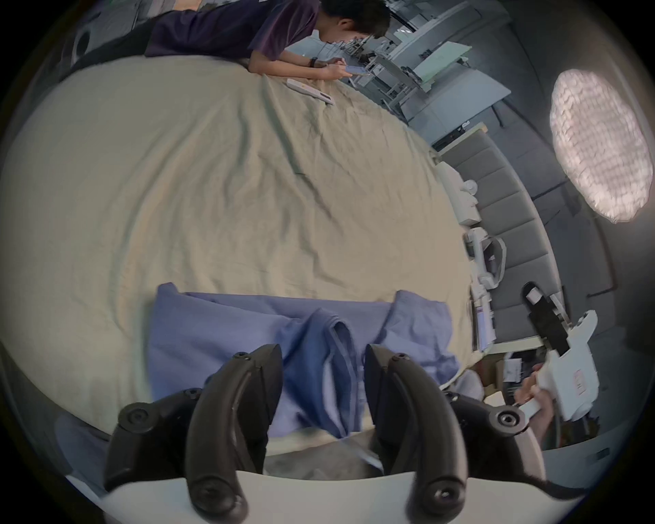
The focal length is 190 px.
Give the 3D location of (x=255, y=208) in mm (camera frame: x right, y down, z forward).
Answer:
(-88, -66, 218)

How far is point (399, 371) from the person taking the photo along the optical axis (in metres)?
0.068

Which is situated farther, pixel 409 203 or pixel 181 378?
pixel 409 203

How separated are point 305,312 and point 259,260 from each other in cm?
7.6

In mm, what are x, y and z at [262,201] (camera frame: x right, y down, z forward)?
(-82, -77, 227)

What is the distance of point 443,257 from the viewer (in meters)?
0.465

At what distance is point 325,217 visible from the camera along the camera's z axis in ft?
0.902

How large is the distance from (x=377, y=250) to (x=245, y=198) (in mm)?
217

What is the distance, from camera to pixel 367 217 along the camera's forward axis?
330mm

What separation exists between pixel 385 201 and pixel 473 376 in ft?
1.653

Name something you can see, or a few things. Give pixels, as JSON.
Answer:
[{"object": "crumpled blue cotton shirt", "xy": [248, 337]}]

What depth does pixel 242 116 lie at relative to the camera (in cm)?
25.0

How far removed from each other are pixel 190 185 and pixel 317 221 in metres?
0.174

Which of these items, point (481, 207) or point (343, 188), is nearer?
point (343, 188)

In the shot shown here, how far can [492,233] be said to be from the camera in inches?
26.57

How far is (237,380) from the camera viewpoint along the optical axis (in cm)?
6.0

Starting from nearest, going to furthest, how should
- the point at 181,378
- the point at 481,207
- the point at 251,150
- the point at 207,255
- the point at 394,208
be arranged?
the point at 181,378
the point at 207,255
the point at 251,150
the point at 394,208
the point at 481,207

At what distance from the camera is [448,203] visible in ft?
2.155
